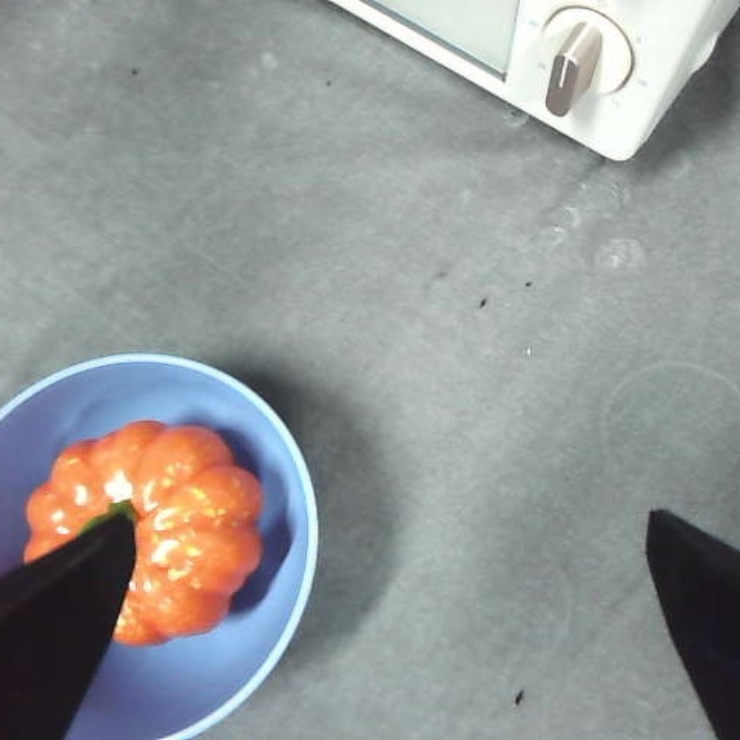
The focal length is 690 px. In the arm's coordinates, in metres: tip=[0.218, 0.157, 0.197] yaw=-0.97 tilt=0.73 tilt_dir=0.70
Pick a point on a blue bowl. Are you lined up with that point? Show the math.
Blue bowl: at (170, 689)
Where the gripper would land if it went straight down: (424, 585)
Error right in the picture ≈ -0.091 m
Error up in the picture ≈ -0.038 m
Picture right, in the arm's axes = (cos(yaw), sin(yaw)) = (cos(-0.97), sin(-0.97)) = (0.565, -0.825)
Picture up, in the arm's axes = (-sin(yaw), cos(yaw)) = (0.825, 0.565)
Move = error right * picture right + error up * picture up = -0.091 * (0.565, -0.825) + (-0.038) * (0.825, 0.565) = (-0.083, 0.054) m
Goal = tip + move = (0.218, 0.157) + (-0.083, 0.054) = (0.135, 0.211) m
Length of the move = sqrt((-0.083)^2 + 0.054^2) = 0.099 m
Lined up (within 0.02 m)? 0.099 >= 0.02, so no
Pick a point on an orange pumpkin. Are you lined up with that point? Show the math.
Orange pumpkin: at (195, 501)
Where the gripper would land if it went straight down: (424, 585)
Error right in the picture ≈ -0.077 m
Error up in the picture ≈ 0.024 m
Picture right, in the arm's axes = (cos(yaw), sin(yaw)) = (cos(-0.97), sin(-0.97)) = (0.565, -0.825)
Picture up, in the arm's axes = (-sin(yaw), cos(yaw)) = (0.825, 0.565)
Move = error right * picture right + error up * picture up = -0.077 * (0.565, -0.825) + 0.024 * (0.825, 0.565) = (-0.024, 0.077) m
Goal = tip + move = (0.218, 0.157) + (-0.024, 0.077) = (0.194, 0.234) m
Length of the move = sqrt((-0.024)^2 + 0.077^2) = 0.081 m
Lined up (within 0.02 m)? 0.081 >= 0.02, so no
